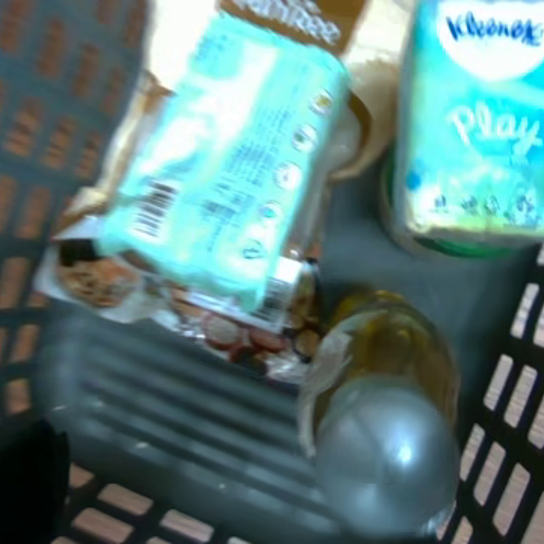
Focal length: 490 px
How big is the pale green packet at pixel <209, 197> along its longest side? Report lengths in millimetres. 124 millimetres
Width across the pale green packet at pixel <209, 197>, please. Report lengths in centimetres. 7.5 centimetres
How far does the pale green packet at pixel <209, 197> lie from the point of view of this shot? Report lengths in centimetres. 21.5 centimetres
